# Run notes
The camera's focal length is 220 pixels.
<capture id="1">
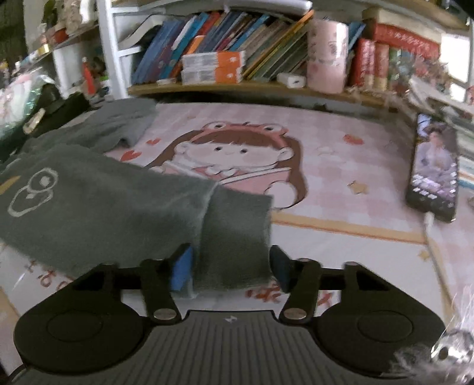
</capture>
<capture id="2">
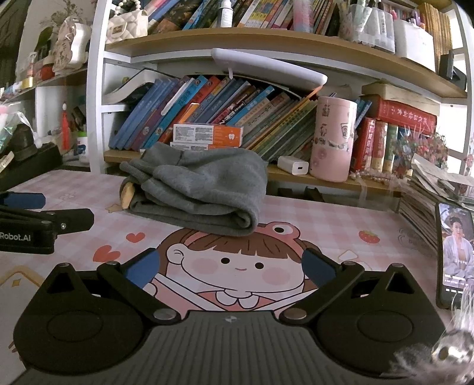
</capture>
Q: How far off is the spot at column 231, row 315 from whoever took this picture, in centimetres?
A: About 5.5 centimetres.
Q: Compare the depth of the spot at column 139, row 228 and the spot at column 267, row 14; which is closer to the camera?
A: The spot at column 139, row 228 is in front.
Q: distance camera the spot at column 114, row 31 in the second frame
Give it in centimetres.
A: Around 36.9 centimetres.
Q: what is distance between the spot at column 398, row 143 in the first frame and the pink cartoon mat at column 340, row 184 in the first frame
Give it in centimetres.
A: Around 21.5 centimetres.
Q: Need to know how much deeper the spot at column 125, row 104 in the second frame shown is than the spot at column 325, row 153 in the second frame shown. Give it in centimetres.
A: 15.1 centimetres farther.
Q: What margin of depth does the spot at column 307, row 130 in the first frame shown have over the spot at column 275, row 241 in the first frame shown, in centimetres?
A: Estimated 16.5 centimetres.
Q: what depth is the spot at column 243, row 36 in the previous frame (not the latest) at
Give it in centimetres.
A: Depth: 42.9 centimetres.
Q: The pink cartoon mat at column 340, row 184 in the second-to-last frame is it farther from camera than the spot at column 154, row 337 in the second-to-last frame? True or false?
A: true
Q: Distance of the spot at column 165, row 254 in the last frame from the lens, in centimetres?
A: The depth is 23.5 centimetres.
